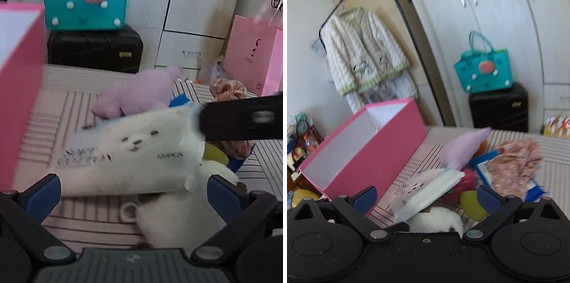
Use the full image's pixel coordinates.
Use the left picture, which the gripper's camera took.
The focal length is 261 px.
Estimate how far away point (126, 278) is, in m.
0.05
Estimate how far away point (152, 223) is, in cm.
17.2
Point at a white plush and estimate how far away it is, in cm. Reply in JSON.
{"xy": [175, 216], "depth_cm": 16.3}
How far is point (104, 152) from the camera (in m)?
0.20
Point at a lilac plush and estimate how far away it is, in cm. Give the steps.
Position in the image: (141, 94)
Edge pixels: (95, 101), (174, 85)
Size in the image = sqrt((174 - 95)^2 + (101 - 85)^2) = 81 px
Real size ≈ 9.7 cm
Distance from the camera = focal length * real size / size in the image = 261 * 9.7 / 81 = 31.3 cm
